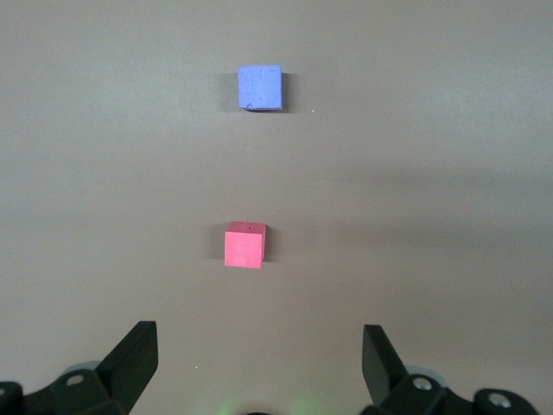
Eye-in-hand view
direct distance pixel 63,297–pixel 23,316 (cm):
9.6
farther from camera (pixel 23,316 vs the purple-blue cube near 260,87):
pixel 23,316
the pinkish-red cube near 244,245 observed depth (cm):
56.2
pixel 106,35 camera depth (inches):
22.1
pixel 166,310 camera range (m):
0.659
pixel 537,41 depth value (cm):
52.8
